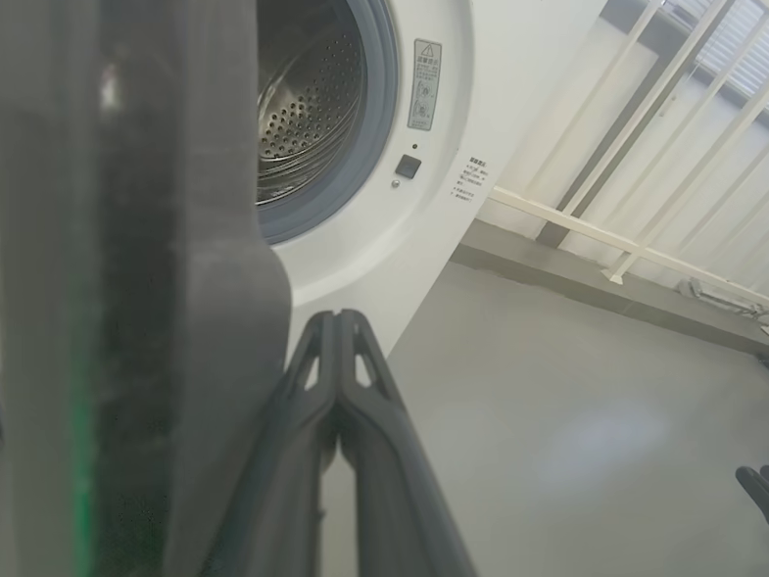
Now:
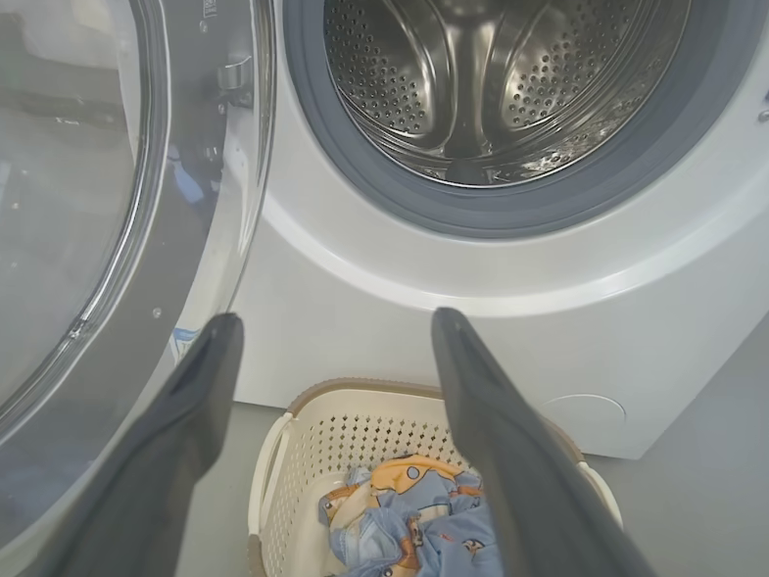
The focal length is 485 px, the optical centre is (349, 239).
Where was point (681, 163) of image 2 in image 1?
[343, 208]
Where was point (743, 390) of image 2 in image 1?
[425, 390]
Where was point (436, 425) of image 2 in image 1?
hidden
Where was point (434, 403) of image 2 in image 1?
hidden
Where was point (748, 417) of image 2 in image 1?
[423, 410]
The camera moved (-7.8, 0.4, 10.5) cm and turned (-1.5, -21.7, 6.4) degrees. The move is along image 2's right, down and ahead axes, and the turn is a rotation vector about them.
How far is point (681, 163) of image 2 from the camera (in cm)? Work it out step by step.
In image 1: (343, 208)
Lens distortion: small
With the camera's turn undone = (343, 208) rotated by (1.5, 21.7, -6.4) degrees = (530, 183)
Parallax in x = 530 - 681 = -151 px
Pixels from centre = 530 - 349 = 181 px
Depth = (focal length * move right - pixels from centre * move ahead) / parallax = (485 * (-7.8) - 181 * 10.5) / (-151) = (-3783 - 1900.5) / (-151) = -5683.5 / (-151) = 37.6 cm
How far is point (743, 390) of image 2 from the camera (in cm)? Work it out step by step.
In image 1: (425, 390)
Lens distortion: too large to triangulate
Estimated depth: about 70.5 cm
